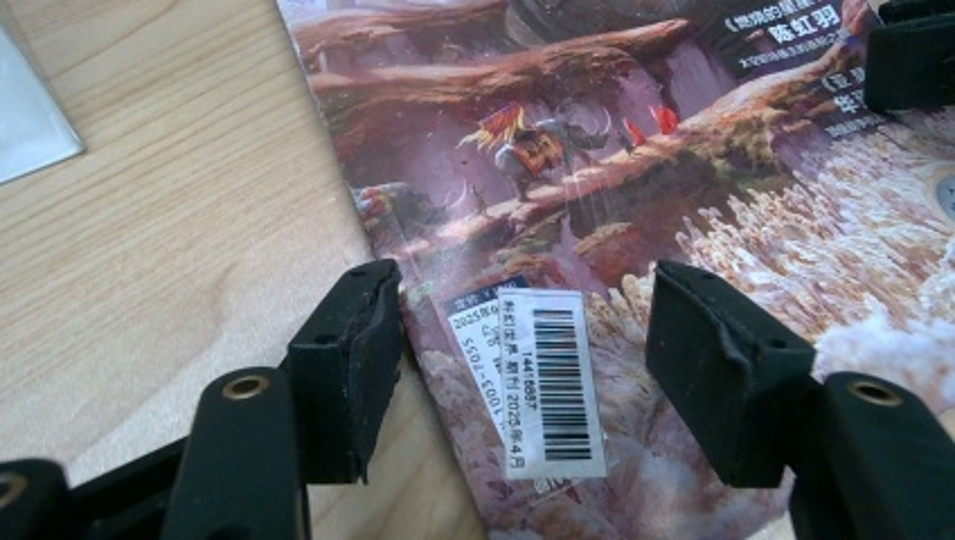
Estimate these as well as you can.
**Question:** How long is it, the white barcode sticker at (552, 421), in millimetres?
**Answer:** Around 34 millimetres, longest side.

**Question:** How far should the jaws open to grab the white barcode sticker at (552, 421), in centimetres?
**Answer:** Somewhere near 1.8 centimetres.

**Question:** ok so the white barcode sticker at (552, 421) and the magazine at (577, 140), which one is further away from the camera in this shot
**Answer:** The magazine is the farther one.

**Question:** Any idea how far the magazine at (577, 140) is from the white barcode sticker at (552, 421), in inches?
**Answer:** Best guess: 2.9 inches.

